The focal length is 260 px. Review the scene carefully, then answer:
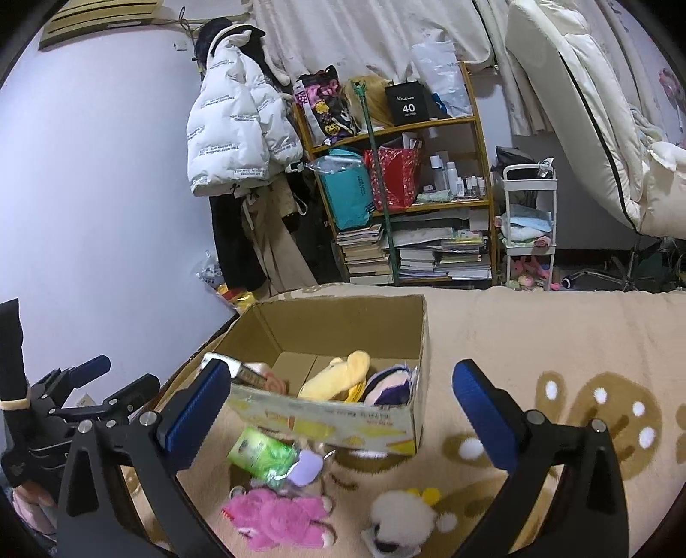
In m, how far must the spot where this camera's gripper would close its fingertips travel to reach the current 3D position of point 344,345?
0.246

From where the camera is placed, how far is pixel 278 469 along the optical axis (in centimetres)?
23.2

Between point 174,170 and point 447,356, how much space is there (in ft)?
4.436

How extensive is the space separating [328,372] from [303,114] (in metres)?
1.016

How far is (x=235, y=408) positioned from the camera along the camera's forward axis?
296 millimetres

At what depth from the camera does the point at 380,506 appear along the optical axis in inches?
6.77

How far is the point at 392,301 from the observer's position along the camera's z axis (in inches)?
11.94

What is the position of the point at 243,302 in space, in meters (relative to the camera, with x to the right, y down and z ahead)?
(-0.468, 0.082, 1.203)

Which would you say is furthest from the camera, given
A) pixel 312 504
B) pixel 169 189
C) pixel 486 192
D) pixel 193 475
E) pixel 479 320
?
pixel 169 189

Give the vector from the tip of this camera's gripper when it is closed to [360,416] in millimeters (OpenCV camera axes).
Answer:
(15, 73, 72)

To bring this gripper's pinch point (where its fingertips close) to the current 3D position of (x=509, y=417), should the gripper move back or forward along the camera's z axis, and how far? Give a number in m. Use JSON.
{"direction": "back", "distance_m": 0.066}

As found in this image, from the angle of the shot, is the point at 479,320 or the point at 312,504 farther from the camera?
the point at 479,320

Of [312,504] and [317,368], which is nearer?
[312,504]

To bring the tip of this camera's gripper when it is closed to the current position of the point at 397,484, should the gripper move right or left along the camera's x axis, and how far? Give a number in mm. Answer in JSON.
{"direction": "right", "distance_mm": 56}

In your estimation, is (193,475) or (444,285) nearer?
(193,475)

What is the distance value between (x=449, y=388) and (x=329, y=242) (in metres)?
1.030

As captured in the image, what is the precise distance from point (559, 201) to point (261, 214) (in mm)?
1404

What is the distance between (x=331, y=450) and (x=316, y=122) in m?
1.059

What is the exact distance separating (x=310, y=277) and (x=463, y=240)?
70.1 cm

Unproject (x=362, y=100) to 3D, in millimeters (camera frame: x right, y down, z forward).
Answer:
(80, -702, 830)

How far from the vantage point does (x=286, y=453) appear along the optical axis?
0.813 feet

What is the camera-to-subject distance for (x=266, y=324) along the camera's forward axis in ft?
1.292

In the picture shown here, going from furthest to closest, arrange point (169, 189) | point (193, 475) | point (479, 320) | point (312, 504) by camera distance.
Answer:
point (169, 189), point (479, 320), point (193, 475), point (312, 504)

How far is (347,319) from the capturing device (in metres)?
0.340

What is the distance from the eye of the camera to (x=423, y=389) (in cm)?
25.0

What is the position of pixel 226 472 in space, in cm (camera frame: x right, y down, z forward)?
(-15.0, 24.2, 25.6)

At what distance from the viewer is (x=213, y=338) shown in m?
1.272
